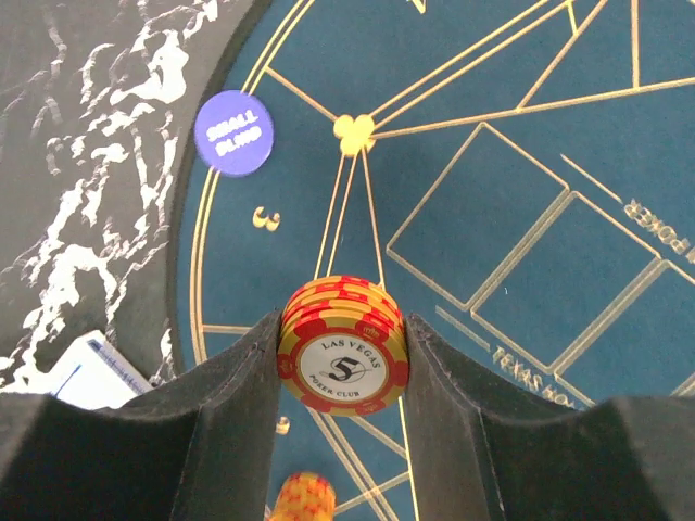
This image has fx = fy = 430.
what depth is the surface at [645, 332] at
Give it in metres. Number only.

0.241

what depth is the surface at [35, 373] at
Give it in metres. Number only.

0.324

what depth is the surface at [119, 96] at
Give it in metres. Number only.

0.265

what depth is the surface at [198, 280] at
Give it in metres. Number only.

0.279

what depth is the surface at [471, 390] at
Give it in metres. Number only.

0.080

what depth is the surface at [664, 268] at
Give it in metres. Number only.

0.232

At what distance from the camera does the surface at [380, 479] appear (metres)? Number only.

0.289

